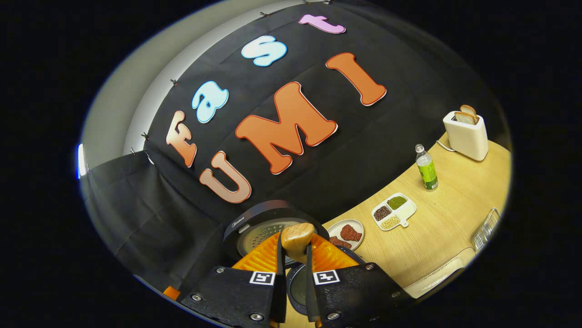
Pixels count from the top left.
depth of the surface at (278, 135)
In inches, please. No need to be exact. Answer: 23 inches
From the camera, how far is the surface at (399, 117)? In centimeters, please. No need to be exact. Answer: 51 centimeters
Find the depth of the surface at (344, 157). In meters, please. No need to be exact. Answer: 0.61 meters
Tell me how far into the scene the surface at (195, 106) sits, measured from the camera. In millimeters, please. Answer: 595 millimeters
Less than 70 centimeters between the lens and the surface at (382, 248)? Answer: Yes
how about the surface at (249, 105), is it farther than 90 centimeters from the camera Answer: No
